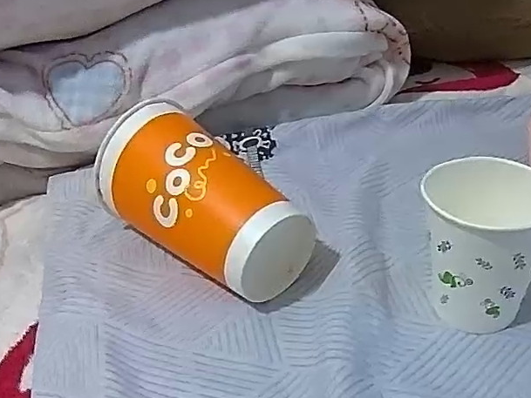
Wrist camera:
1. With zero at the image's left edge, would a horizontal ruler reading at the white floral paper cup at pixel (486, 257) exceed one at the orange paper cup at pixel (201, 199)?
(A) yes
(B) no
(A) yes
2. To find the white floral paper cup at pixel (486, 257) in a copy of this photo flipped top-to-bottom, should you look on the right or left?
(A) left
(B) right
(B) right
